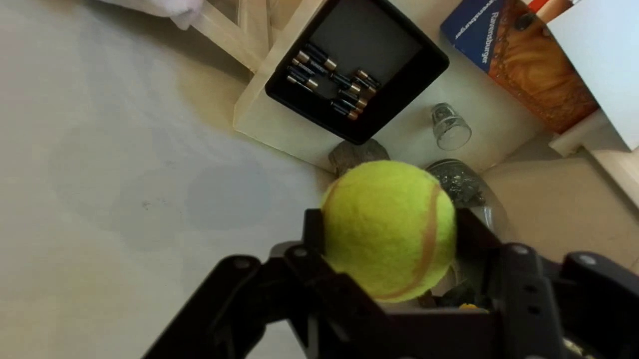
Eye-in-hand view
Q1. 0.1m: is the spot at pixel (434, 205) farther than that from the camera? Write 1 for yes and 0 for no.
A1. 1

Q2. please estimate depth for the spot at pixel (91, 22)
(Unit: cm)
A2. 48.7cm.

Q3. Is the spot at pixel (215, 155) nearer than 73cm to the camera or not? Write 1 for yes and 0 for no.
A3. 1

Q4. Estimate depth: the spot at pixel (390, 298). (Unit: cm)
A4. 15.6cm.

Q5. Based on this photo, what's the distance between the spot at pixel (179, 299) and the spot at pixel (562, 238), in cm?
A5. 55.7cm.

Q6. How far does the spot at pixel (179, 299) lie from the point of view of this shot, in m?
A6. 0.339m.

